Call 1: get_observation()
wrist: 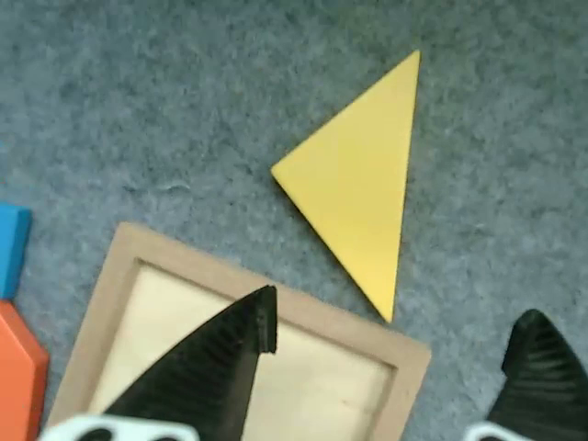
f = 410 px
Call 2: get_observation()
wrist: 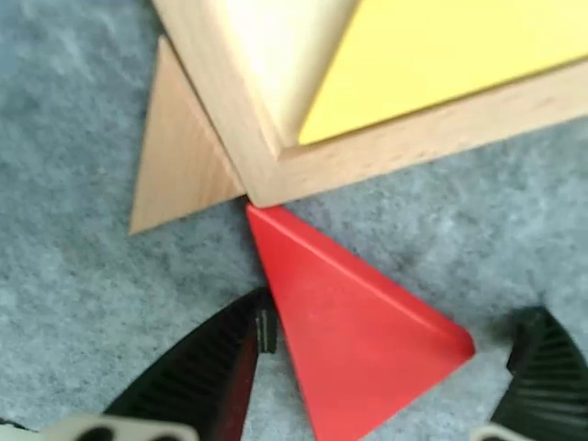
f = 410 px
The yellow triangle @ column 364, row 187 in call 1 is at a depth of 153 mm.
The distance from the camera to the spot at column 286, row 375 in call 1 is 156 mm.
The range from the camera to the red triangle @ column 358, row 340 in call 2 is 107 mm.
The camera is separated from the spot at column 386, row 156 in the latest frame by 82 mm.
